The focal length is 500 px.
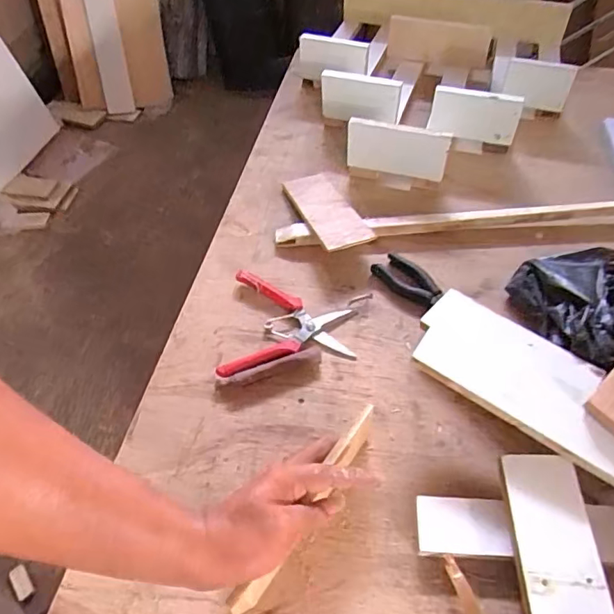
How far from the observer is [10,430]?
335 millimetres

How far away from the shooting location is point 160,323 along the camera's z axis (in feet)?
4.817

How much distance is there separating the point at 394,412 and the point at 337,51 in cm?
66.9

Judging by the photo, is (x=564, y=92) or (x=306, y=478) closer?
(x=306, y=478)

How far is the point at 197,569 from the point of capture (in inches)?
14.51

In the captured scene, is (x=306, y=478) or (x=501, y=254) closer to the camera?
(x=306, y=478)

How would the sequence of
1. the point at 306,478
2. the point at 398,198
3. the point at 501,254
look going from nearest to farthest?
the point at 306,478 < the point at 501,254 < the point at 398,198

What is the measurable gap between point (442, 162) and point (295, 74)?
1.370 feet

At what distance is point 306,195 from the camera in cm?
74.3

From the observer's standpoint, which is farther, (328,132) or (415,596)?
(328,132)

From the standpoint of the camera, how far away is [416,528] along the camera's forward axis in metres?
0.474

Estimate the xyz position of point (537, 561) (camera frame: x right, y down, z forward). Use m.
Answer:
(0.192, 0.211, 0.422)

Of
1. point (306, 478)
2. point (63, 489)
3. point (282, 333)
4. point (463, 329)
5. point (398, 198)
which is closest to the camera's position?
point (63, 489)

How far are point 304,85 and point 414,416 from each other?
0.710 m

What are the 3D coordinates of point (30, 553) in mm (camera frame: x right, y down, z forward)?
(-178, 158, 340)

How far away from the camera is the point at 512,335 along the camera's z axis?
539 millimetres

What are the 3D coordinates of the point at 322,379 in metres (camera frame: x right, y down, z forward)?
(0.019, 0.081, 0.572)

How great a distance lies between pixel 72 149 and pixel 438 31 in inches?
61.19

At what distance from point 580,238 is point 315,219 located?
0.375m

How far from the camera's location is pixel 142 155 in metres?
1.929

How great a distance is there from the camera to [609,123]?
808 millimetres

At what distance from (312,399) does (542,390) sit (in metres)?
0.236

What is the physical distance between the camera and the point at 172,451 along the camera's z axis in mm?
529
